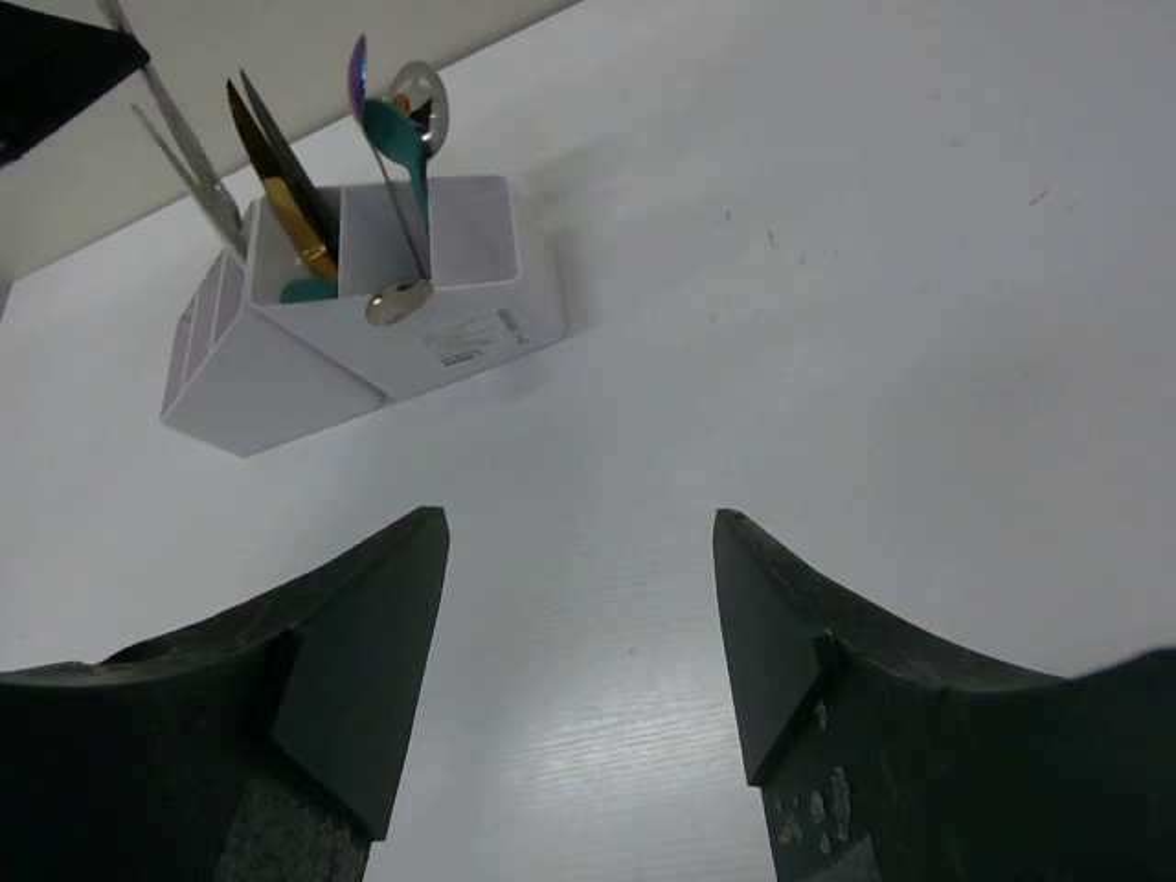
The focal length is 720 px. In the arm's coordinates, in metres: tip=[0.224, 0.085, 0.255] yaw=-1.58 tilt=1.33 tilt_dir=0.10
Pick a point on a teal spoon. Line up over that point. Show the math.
Teal spoon: at (390, 129)
Where the gripper would land: (795, 669)
Offset right in the picture ≈ -0.186 m
Offset up in the picture ≈ 0.307 m
Picture right, in the arm's axes = (cos(yaw), sin(yaw)) = (cos(-1.58), sin(-1.58)) = (-0.009, -1.000)
Picture up, in the arm's axes = (-sin(yaw), cos(yaw)) = (1.000, -0.009)
Move = offset right × picture right + offset up × picture up = -0.186 × (-0.009, -1.000) + 0.307 × (1.000, -0.009) = (0.309, 0.183) m
Goal = tip + move = (0.224, 0.085) + (0.309, 0.183) = (0.533, 0.268) m
Distance to move = √(0.309² + 0.183²) = 0.359 m
Lined up before moving (within 0.02 m)? 0.359 ≥ 0.02, so no
